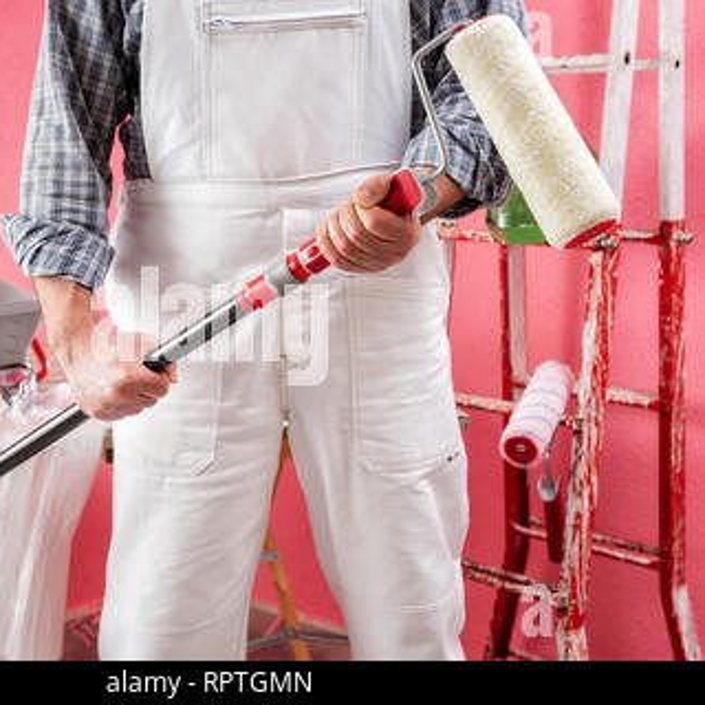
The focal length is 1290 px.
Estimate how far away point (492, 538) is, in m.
2.336
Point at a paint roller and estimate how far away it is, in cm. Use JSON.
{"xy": [521, 148], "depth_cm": 136.4}
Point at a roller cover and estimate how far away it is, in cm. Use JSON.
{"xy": [534, 133], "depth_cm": 135.4}
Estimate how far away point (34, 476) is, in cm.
189.7
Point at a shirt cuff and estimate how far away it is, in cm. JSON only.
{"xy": [58, 250], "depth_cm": 147.2}
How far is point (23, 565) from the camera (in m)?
1.899
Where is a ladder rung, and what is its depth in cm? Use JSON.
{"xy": [492, 239], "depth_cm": 195.0}
